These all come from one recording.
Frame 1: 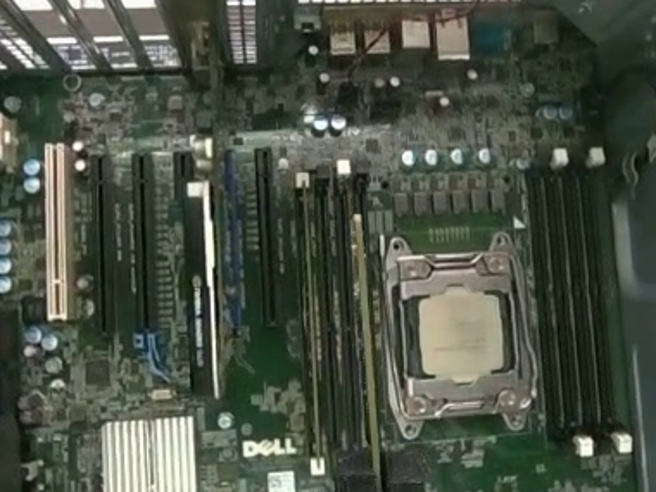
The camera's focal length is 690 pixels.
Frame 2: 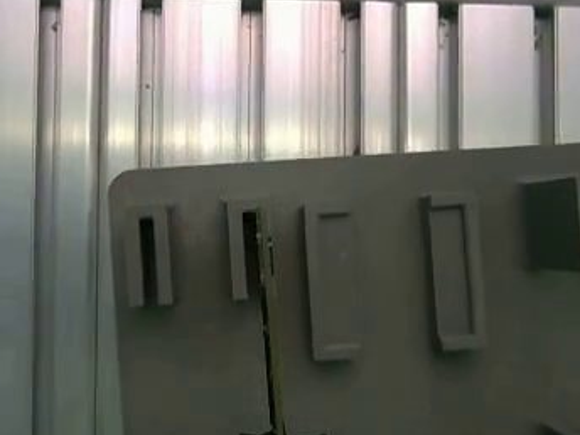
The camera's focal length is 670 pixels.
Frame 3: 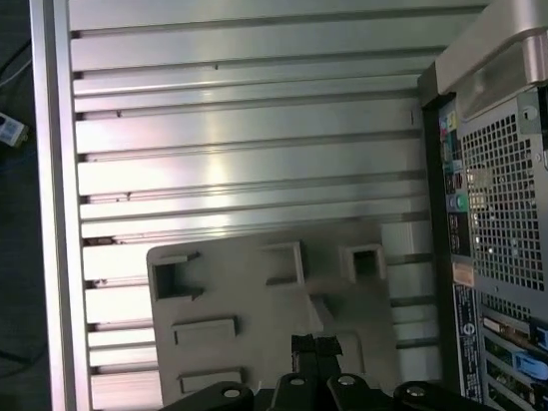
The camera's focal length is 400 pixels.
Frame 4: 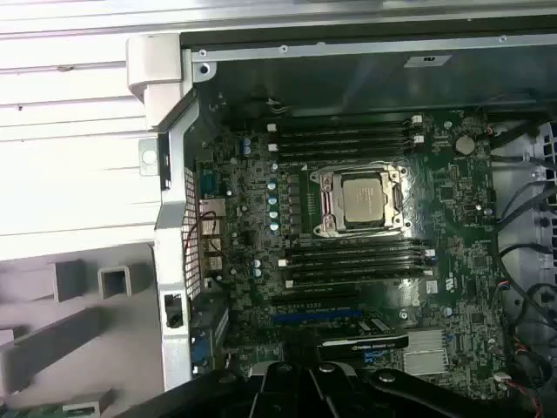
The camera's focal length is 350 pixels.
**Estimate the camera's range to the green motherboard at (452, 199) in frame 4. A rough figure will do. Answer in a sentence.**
In camera coordinates, the green motherboard at (452, 199) in frame 4 has a depth of 36 centimetres.

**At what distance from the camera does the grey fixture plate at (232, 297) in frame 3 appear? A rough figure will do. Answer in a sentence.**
Looking through the camera, the grey fixture plate at (232, 297) in frame 3 is about 36 centimetres away.

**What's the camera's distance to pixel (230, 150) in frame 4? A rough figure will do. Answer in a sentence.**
The camera sees pixel (230, 150) in frame 4 at a depth of 36 centimetres.

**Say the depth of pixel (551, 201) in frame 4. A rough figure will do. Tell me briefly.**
The depth of pixel (551, 201) in frame 4 is 36 centimetres.

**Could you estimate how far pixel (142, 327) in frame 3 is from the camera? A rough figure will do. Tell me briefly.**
The depth of pixel (142, 327) in frame 3 is 37 centimetres.

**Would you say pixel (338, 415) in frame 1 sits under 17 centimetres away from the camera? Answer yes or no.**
no

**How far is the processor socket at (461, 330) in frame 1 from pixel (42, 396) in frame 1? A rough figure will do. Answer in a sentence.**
The actual distance between the processor socket at (461, 330) in frame 1 and pixel (42, 396) in frame 1 is close to 21 centimetres.

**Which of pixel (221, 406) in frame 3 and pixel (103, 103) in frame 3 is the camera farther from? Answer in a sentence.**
As for pixel (221, 406) in frame 3 and pixel (103, 103) in frame 3, the farther away is pixel (103, 103) in frame 3.

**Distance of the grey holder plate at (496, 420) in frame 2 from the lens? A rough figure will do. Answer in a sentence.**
The estimated depth of the grey holder plate at (496, 420) in frame 2 from the camera is 26 centimetres.

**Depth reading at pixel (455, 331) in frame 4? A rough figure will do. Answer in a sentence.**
Along the camera's viewing axis, pixel (455, 331) in frame 4 is 36 centimetres out.

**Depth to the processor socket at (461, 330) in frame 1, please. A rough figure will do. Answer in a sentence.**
Looking through the camera, the processor socket at (461, 330) in frame 1 is about 35 centimetres away.

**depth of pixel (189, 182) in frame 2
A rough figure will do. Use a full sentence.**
The camera's distance to pixel (189, 182) in frame 2 comes out to 25 centimetres.

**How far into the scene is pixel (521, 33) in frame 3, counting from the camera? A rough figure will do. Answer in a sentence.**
The distance between the lens and pixel (521, 33) in frame 3 is 21 centimetres.

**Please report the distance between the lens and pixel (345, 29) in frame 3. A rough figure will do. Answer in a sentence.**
Looking through the camera, pixel (345, 29) in frame 3 is about 37 centimetres away.

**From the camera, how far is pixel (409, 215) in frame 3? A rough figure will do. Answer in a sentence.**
The range from the camera to pixel (409, 215) in frame 3 is 37 centimetres.

